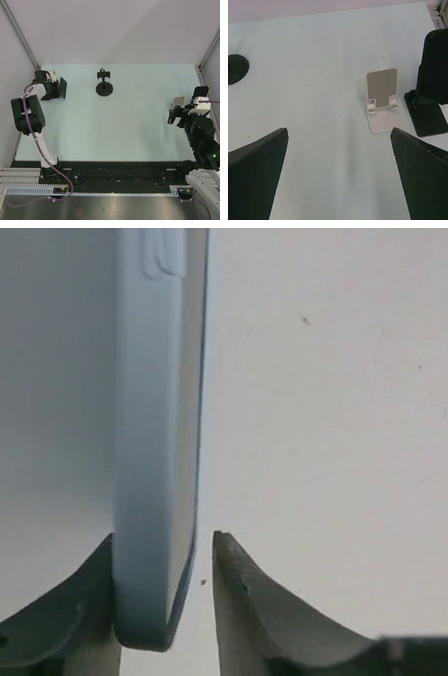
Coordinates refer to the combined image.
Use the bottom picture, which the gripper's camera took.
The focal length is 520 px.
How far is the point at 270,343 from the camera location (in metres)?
0.174

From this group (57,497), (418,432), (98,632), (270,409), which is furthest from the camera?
(418,432)

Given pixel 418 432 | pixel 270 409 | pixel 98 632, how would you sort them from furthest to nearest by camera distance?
1. pixel 418 432
2. pixel 270 409
3. pixel 98 632

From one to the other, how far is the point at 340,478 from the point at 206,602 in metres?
0.068

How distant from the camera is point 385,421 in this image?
0.199m

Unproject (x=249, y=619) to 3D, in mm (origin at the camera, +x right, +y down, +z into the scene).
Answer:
(4, 27, 82)

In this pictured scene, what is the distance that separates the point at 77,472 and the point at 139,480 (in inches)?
2.83

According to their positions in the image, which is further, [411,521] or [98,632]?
[411,521]

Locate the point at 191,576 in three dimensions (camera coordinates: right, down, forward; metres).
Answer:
(-0.012, 0.044, 0.180)

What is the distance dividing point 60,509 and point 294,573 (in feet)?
0.303

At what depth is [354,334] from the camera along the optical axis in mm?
186

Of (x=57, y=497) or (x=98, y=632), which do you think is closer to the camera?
(x=98, y=632)

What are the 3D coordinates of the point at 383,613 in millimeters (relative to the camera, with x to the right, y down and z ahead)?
(67, 68, 220)

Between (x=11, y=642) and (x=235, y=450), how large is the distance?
0.385ft

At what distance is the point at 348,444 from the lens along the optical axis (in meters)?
0.195

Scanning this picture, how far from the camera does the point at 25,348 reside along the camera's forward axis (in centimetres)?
14.5

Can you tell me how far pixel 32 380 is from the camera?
14.8 centimetres

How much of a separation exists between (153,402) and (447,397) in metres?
0.153

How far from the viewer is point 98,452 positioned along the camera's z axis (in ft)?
0.522

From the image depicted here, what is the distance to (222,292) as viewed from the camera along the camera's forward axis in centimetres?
16.5

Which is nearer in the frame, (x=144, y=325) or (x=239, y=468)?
(x=144, y=325)

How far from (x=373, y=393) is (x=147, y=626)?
0.129 metres

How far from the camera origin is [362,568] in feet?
0.689
